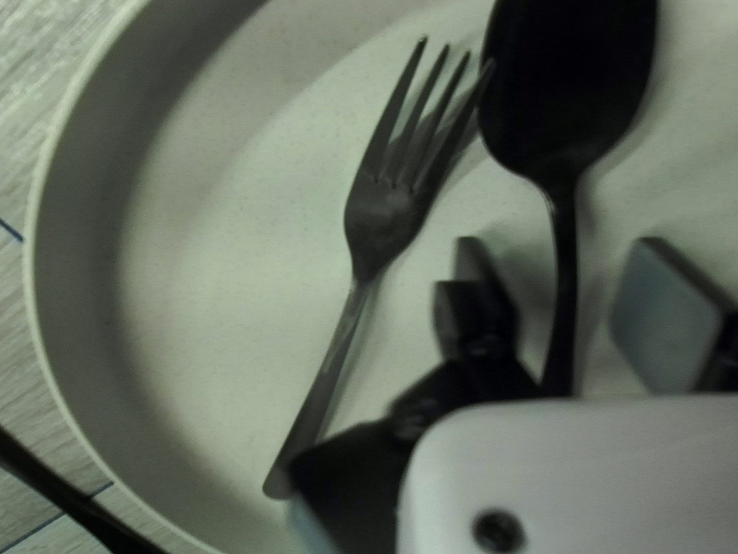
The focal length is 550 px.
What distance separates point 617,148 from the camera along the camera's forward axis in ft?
0.506

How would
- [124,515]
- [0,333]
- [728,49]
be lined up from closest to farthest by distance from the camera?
[728,49] < [0,333] < [124,515]

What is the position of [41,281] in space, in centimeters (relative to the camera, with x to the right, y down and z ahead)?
(-8.6, 0.1, 13.9)

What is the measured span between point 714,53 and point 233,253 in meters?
0.138

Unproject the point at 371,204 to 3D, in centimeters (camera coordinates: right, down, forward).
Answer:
(0.0, -2.1, 15.7)

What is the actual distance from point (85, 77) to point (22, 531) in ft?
0.692

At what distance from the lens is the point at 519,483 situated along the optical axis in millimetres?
73

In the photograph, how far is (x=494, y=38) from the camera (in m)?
0.129

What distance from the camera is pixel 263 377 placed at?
18.7 centimetres

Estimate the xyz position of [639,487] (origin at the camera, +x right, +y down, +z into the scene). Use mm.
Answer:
(34, 27, 72)

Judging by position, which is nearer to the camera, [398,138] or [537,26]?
[537,26]

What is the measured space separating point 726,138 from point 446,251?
80 millimetres

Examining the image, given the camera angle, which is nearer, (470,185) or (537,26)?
(537,26)

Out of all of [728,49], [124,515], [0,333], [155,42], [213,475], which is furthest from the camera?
[124,515]

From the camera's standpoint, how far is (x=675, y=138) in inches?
6.06

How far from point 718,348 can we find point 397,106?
9.3 centimetres

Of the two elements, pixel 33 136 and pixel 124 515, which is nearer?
pixel 33 136

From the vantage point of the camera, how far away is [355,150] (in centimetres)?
14.9

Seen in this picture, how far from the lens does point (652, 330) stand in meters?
0.145

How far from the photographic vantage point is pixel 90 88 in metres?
0.117

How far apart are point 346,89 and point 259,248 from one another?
2.09 inches

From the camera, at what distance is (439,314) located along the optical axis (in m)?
0.153
